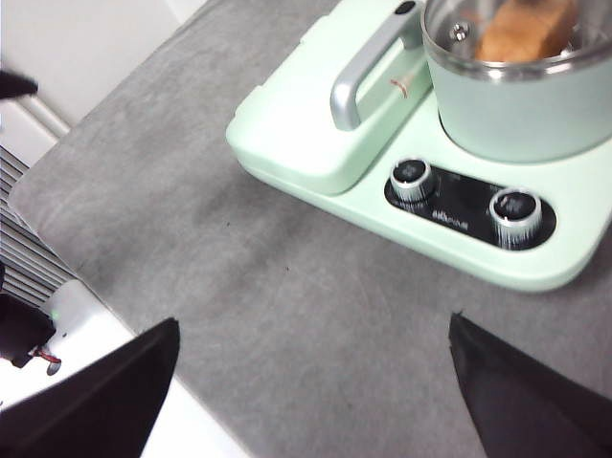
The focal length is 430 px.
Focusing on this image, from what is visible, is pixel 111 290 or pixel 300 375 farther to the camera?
pixel 111 290

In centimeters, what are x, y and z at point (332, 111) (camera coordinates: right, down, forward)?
(2.3, -10.3, 37.5)

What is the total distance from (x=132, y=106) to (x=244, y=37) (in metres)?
0.227

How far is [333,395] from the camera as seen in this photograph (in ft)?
1.137

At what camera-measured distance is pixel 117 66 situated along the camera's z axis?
1.341m

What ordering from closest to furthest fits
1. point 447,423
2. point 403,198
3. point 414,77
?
1. point 447,423
2. point 403,198
3. point 414,77

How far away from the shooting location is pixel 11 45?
1.125 metres

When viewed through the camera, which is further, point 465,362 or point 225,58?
point 225,58

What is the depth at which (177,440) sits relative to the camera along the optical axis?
0.380 metres

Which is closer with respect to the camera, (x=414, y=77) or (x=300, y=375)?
(x=300, y=375)

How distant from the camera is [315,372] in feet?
1.189

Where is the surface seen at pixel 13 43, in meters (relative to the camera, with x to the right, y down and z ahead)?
(-0.757, -0.482, 1.127)

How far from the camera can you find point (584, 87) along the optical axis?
0.890ft

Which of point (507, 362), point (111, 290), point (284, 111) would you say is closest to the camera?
point (507, 362)

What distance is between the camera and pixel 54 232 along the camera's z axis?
62.4cm

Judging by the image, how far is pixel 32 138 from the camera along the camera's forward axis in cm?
123.4

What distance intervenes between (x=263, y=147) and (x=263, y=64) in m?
0.310

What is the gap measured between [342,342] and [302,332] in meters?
0.040

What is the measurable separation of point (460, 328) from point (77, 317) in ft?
1.664

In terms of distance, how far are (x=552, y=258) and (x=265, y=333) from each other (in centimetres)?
24.5

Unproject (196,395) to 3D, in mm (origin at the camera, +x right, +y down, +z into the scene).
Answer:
(-98, 150, 394)

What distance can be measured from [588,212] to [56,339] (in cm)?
54.0

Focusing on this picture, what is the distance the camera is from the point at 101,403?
0.281ft
